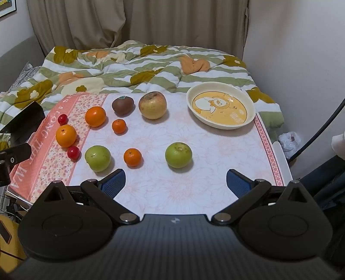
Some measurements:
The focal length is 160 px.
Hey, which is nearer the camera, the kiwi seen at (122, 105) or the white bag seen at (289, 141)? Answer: Checking the kiwi seen at (122, 105) against the white bag seen at (289, 141), the one with less depth is the kiwi.
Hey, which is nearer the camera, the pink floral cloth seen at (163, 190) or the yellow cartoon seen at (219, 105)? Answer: Checking the pink floral cloth seen at (163, 190) against the yellow cartoon seen at (219, 105), the one with less depth is the pink floral cloth.
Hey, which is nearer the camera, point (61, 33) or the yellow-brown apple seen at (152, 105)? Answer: Checking point (61, 33) against the yellow-brown apple seen at (152, 105), the one with less depth is the yellow-brown apple seen at (152, 105).
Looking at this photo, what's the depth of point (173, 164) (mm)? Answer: The camera sees point (173, 164) at a depth of 305 mm.
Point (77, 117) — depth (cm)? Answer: The estimated depth of point (77, 117) from the camera is 42.3 cm.
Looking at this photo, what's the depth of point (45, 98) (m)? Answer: In camera coordinates, point (45, 98) has a depth of 0.790 m.
